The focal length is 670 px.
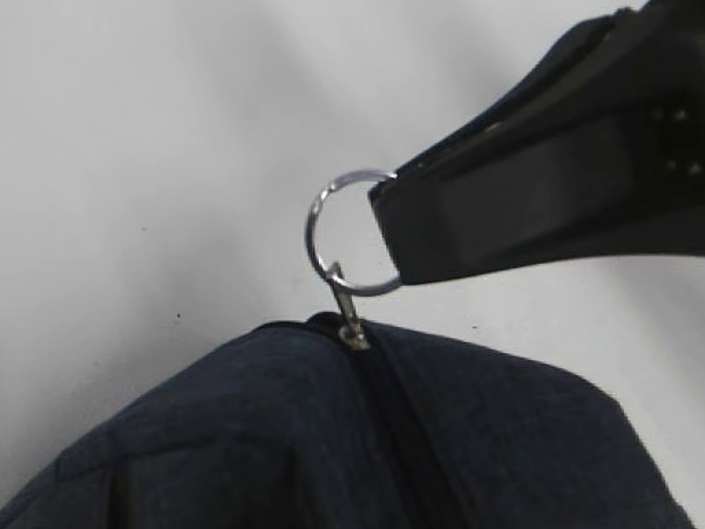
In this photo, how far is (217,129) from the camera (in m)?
0.371

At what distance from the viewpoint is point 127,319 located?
0.309 meters

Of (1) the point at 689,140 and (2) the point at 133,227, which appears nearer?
(1) the point at 689,140

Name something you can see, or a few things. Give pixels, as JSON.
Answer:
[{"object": "ring", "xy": [312, 232]}]

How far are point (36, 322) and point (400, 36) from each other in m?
0.293

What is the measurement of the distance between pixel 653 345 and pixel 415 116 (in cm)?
19.4

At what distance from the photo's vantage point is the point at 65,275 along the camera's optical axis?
309 mm

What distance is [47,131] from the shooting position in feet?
1.102

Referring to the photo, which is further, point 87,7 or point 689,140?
point 87,7

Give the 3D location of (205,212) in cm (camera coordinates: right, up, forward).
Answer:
(-7.6, 2.7, 34.7)

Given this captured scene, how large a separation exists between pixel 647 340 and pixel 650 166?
30.9 cm

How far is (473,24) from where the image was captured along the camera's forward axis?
478 millimetres

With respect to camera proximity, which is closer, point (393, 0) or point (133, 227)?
point (133, 227)

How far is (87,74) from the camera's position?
1.172 feet

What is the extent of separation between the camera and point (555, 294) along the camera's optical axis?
15.47 inches

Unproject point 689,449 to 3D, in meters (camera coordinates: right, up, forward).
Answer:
(0.181, -0.099, 0.383)

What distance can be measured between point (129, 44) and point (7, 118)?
8.2cm

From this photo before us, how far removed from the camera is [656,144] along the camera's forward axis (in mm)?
125
